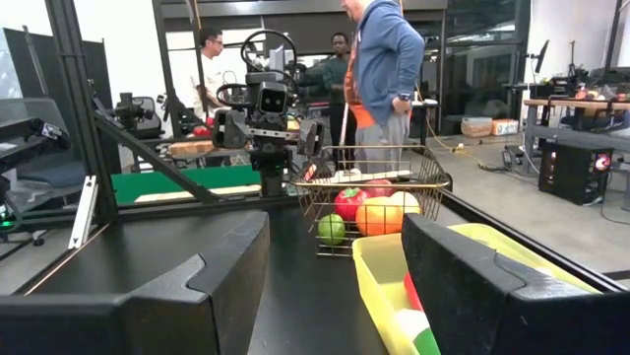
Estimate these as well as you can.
How far away is the yellow tray seen at 377,250 from the hand's fingertips? I need it in inches. Answer: Approximately 12.4 in
